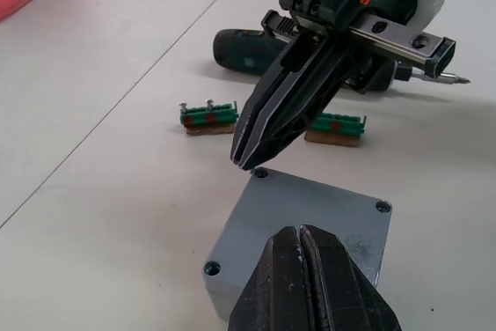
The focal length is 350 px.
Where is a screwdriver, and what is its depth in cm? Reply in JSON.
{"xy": [242, 50], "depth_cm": 31.9}
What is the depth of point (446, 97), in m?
0.330
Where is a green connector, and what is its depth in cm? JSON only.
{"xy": [222, 114], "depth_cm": 28.6}
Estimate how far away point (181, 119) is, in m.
0.292
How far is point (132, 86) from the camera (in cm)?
34.6
